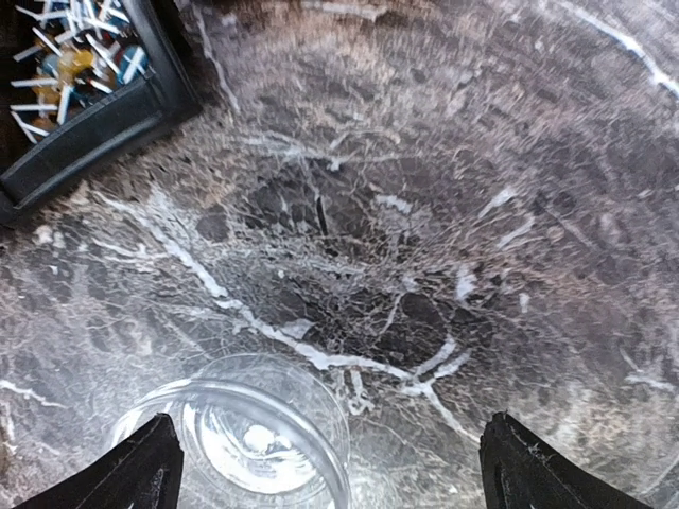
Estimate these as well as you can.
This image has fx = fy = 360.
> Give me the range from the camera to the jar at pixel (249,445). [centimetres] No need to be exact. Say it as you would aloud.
fifteen centimetres
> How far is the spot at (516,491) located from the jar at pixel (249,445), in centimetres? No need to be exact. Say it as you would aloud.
twelve centimetres
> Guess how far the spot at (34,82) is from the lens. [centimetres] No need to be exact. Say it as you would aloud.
fifteen centimetres
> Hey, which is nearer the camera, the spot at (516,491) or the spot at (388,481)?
the spot at (516,491)
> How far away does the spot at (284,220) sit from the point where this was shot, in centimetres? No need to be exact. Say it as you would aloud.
sixteen centimetres
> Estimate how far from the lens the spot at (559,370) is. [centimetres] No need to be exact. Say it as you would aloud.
fourteen centimetres
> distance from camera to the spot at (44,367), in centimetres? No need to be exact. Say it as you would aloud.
sixteen centimetres
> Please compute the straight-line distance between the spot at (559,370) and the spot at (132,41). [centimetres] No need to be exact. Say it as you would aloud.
twenty-seven centimetres
